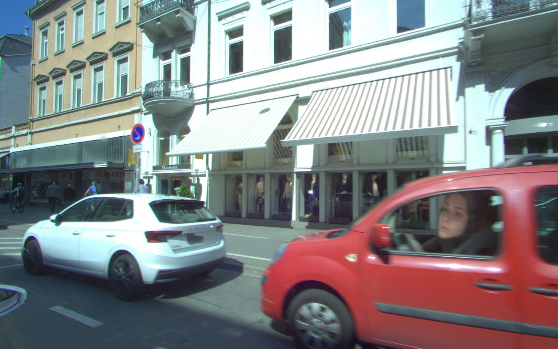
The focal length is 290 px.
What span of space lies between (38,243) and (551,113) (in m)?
12.6

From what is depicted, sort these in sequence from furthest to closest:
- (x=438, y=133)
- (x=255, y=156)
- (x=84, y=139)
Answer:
(x=84, y=139) > (x=255, y=156) > (x=438, y=133)

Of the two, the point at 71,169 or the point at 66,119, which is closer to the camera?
the point at 71,169

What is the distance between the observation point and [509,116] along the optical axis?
843cm

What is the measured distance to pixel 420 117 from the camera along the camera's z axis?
709 centimetres

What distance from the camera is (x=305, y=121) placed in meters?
9.03

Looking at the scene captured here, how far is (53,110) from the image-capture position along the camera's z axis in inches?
836

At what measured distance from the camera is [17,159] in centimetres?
2310

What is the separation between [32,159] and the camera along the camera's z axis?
2185cm

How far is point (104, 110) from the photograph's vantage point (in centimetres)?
1779

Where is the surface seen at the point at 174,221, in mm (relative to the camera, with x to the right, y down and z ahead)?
(-1514, 574, 4121)

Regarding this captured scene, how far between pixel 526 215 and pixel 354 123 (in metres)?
6.11

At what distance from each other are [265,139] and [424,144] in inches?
210

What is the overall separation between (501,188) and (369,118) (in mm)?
5985

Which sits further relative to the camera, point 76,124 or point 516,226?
point 76,124

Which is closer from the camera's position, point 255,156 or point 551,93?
point 551,93

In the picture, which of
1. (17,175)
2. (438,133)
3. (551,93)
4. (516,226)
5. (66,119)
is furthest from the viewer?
(17,175)

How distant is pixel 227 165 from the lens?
42.7 ft

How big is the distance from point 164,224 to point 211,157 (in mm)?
9543

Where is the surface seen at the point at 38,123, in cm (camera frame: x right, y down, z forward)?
(-1878, -424, 2224)

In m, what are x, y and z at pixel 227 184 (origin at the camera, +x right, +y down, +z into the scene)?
(-2.38, 0.21, 13.13)

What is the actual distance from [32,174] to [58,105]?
5.76 meters

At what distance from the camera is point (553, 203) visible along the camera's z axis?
6.74 feet
